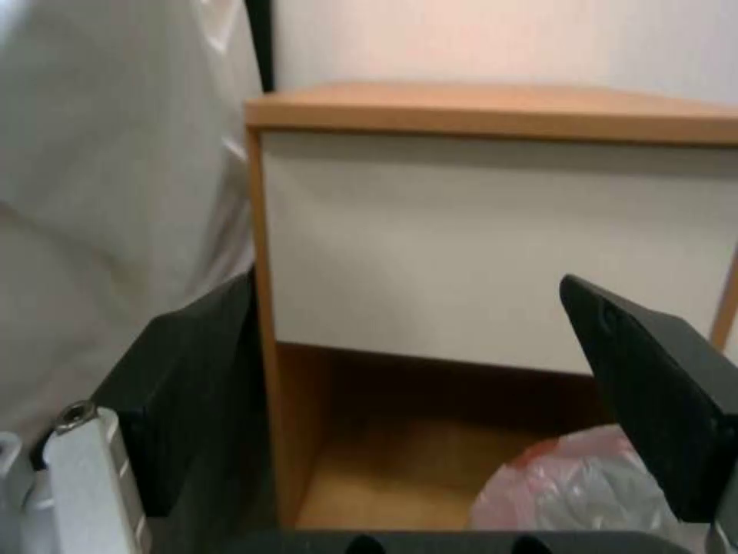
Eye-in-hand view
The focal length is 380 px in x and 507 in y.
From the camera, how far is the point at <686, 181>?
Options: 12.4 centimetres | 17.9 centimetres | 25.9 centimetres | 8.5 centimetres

25.9 centimetres

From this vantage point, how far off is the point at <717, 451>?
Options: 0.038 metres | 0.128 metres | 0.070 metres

0.070 metres

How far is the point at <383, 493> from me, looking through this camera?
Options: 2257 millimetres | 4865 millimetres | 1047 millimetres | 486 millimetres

486 millimetres

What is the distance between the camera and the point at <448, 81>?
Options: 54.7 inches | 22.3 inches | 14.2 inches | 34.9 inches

22.3 inches

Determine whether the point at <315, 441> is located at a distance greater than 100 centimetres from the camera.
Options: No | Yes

No

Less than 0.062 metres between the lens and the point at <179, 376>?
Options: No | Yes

No

